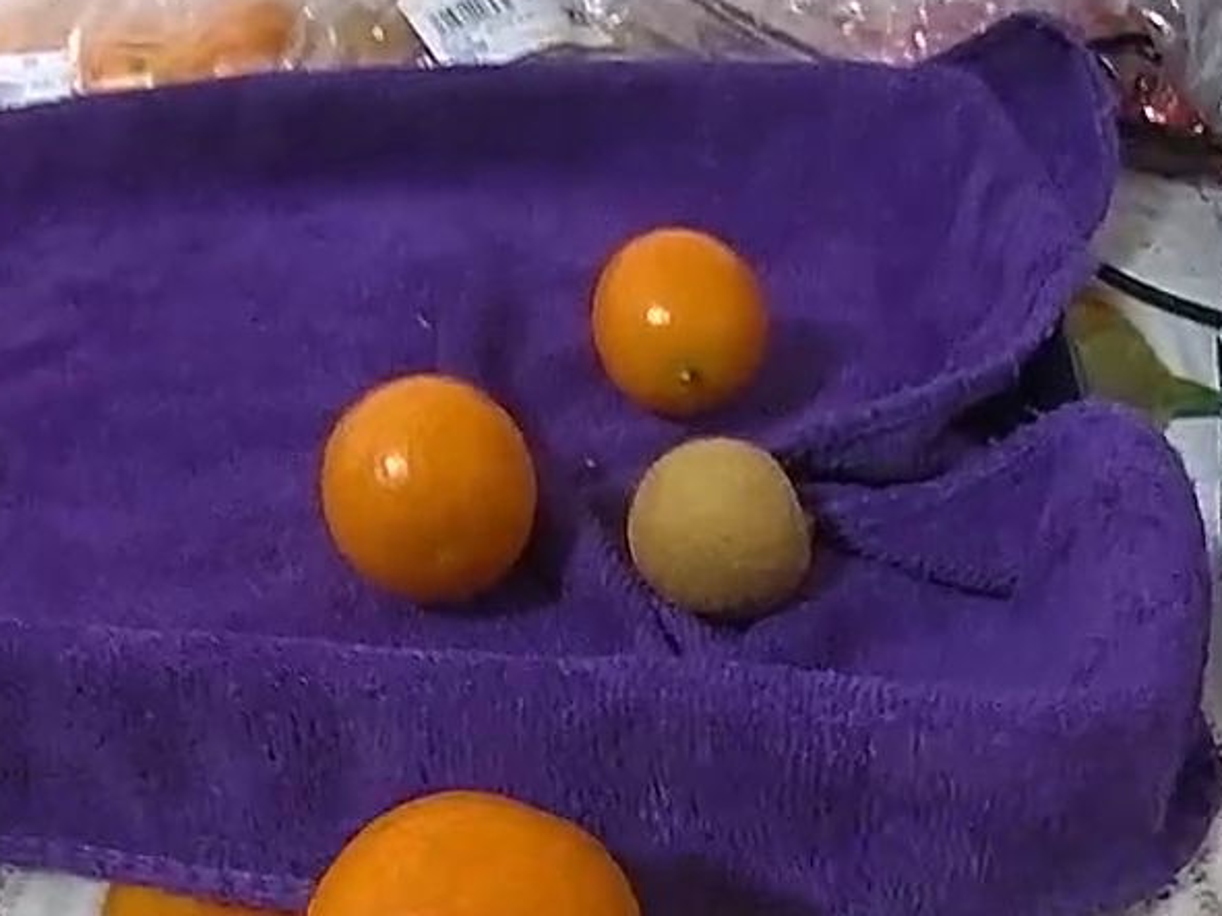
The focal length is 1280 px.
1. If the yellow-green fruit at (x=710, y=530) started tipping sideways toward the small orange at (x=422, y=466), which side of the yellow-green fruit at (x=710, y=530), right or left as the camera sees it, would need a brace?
left
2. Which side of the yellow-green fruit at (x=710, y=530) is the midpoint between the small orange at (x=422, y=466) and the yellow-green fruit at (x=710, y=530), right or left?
left
